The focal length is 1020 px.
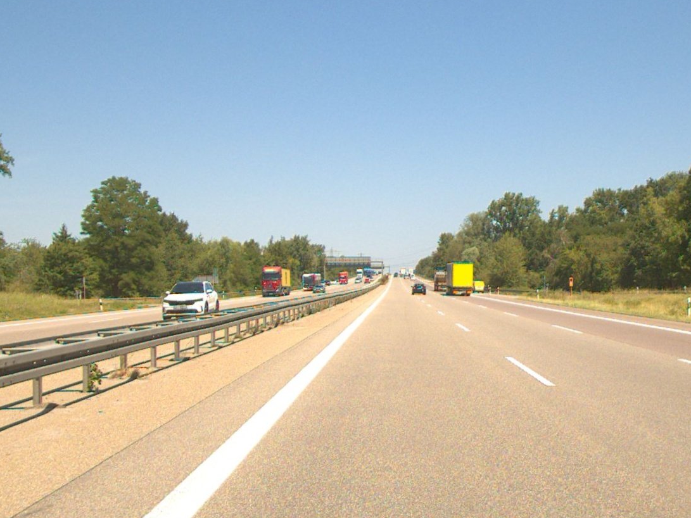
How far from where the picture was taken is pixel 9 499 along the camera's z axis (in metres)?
7.31

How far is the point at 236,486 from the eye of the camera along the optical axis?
300 inches

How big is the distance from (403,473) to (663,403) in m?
6.00

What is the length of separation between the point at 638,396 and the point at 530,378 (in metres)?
2.80

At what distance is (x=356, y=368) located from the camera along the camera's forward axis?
18.3m

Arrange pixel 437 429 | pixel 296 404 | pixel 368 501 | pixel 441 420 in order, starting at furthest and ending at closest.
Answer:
1. pixel 296 404
2. pixel 441 420
3. pixel 437 429
4. pixel 368 501

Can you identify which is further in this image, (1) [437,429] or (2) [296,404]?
(2) [296,404]

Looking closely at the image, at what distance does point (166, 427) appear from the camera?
11.0 m

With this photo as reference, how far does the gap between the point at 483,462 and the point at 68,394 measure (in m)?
7.67

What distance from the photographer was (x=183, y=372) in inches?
688

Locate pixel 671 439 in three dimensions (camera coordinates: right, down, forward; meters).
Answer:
(3.26, 1.71, 9.98)

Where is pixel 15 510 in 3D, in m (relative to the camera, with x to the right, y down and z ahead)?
(-2.20, 1.61, 7.01)

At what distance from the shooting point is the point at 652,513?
6.75 metres

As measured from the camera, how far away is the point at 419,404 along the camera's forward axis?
12.9 m

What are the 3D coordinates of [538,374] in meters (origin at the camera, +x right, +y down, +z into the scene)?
(3.27, 1.87, 17.11)

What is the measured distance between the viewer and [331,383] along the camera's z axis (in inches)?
609

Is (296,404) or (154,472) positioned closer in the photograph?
(154,472)

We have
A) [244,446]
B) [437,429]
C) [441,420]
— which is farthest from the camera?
[441,420]

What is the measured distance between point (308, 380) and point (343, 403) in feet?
10.6

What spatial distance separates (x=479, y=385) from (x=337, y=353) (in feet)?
22.9

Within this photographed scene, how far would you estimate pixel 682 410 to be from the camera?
12.3m

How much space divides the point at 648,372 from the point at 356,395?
6433 millimetres
